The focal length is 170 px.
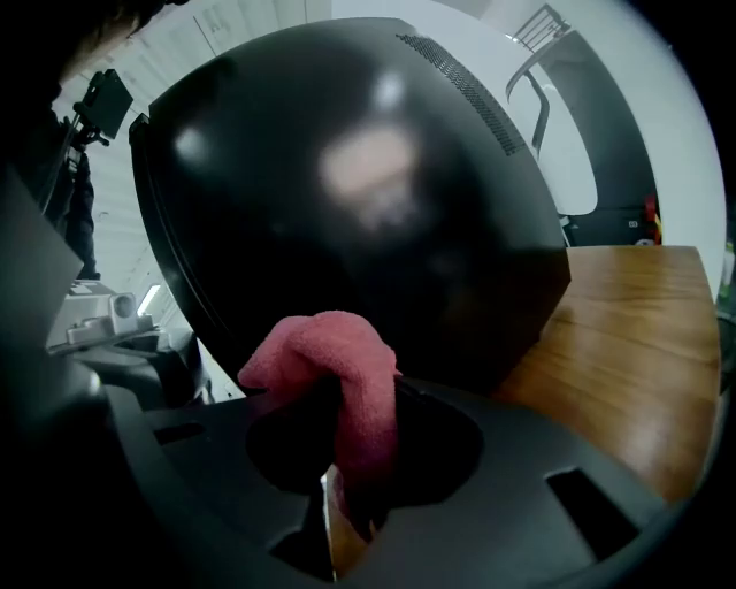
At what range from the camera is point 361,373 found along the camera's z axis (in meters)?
0.075

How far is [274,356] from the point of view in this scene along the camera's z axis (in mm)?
91
